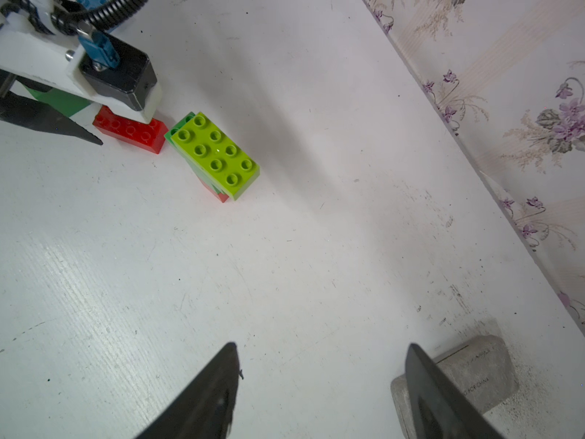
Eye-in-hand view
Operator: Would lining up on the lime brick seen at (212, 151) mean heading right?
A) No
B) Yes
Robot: A
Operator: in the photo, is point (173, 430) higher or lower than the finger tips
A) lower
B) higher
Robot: A
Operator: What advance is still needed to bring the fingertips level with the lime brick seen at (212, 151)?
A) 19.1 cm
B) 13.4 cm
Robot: B
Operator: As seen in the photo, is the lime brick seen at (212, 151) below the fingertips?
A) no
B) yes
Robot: A
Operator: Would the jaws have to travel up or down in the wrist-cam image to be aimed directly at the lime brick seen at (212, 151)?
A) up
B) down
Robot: A
